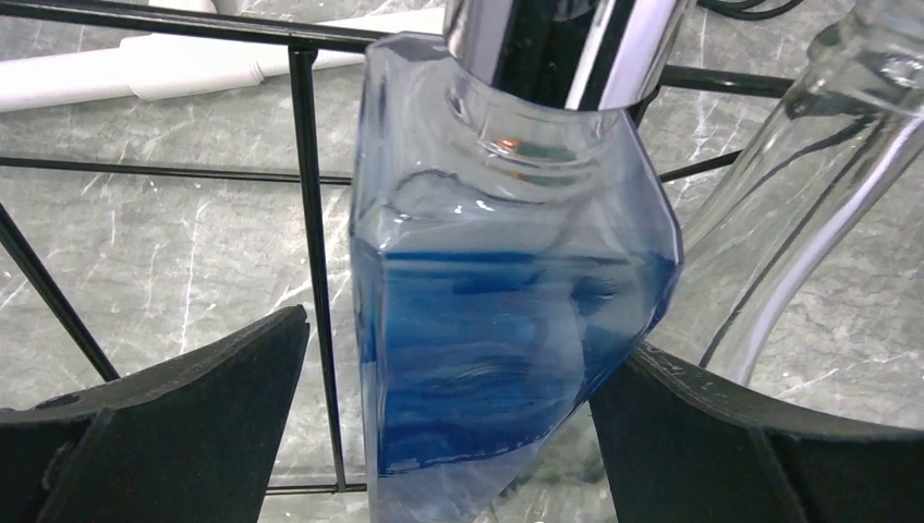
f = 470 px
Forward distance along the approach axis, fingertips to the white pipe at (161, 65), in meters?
0.169 meters in the pointing direction.
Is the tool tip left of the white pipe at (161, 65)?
nope
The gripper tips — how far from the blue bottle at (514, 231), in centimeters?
The blue bottle at (514, 231) is 7.7 centimeters away.
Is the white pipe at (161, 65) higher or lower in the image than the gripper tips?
The white pipe at (161, 65) is higher in the image.
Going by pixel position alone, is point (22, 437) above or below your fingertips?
In the frame, point (22, 437) is below the fingertips.
